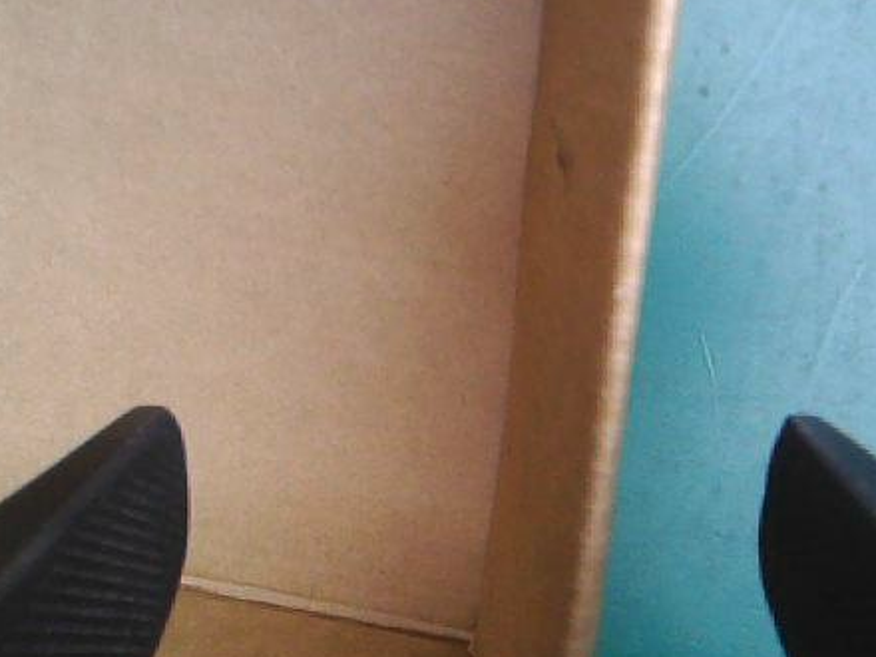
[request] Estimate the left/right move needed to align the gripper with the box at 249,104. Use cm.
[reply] Left 4.9 cm.
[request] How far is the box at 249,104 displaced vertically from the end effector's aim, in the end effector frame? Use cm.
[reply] Up 2.1 cm.
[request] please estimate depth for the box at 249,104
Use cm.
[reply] 21.6 cm.
